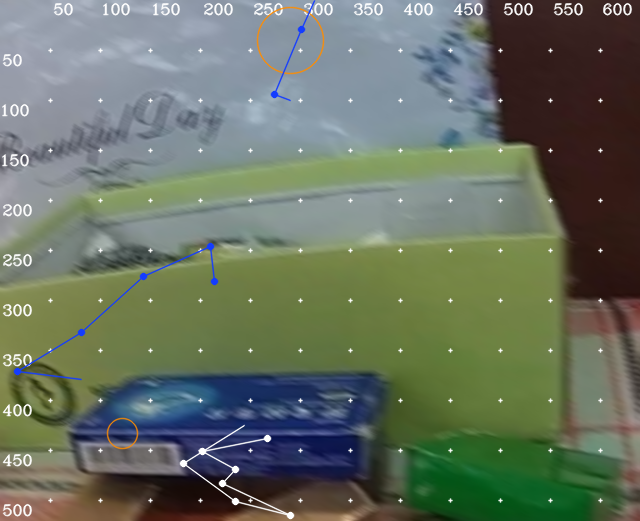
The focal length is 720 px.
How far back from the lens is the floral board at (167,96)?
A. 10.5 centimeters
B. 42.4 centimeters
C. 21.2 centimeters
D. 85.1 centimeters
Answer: B
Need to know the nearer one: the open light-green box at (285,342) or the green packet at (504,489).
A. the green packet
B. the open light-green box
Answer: A
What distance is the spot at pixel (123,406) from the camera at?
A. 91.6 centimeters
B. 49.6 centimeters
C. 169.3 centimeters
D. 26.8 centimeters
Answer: D
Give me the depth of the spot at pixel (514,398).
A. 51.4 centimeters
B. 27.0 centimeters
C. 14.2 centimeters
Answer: B
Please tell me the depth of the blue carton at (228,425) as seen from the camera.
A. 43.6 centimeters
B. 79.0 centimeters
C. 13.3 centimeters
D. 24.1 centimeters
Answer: D
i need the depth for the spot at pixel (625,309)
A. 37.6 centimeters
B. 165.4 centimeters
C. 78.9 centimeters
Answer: A
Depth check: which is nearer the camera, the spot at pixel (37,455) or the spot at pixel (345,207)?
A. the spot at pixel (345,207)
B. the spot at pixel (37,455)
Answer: B
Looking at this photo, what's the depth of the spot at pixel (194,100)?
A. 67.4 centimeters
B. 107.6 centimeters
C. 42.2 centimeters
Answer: C
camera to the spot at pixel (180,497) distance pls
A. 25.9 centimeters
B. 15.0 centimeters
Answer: A
